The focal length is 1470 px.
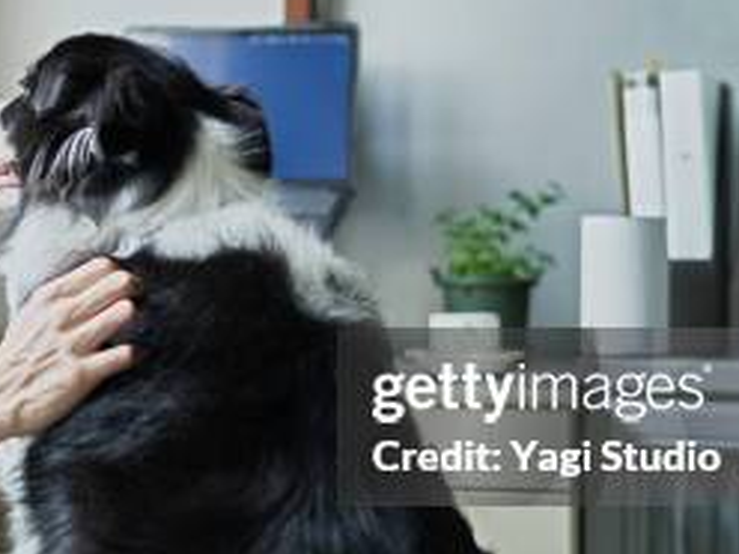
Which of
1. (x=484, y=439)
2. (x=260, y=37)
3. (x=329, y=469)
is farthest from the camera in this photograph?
(x=260, y=37)

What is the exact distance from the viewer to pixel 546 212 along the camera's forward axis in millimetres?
2428

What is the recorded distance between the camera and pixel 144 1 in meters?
2.51

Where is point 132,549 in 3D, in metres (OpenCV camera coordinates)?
(-0.18, 0.21, 1.12)

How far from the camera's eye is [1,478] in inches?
48.6

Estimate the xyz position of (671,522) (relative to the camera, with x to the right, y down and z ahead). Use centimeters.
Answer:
(39, 32, 203)

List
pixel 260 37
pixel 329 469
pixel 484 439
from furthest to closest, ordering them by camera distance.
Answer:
pixel 260 37 → pixel 484 439 → pixel 329 469

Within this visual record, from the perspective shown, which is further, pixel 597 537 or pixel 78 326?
pixel 597 537

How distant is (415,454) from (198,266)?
0.23m

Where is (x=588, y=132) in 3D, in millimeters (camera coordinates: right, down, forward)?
(349, -234, 2428)

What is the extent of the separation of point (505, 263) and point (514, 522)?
1.68 ft

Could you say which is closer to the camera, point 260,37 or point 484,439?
point 484,439

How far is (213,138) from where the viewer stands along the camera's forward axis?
1.27m

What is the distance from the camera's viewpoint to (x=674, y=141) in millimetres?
2207

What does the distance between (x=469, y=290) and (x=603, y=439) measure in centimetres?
37

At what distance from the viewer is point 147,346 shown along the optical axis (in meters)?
1.14

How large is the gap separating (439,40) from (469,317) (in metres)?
0.55

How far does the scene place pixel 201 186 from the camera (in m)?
1.25

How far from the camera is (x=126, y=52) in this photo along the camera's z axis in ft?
4.19

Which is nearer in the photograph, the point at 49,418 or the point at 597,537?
the point at 49,418

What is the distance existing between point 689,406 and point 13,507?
1.05 metres

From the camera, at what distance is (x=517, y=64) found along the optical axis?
2.44 meters

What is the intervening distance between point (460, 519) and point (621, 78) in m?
1.22
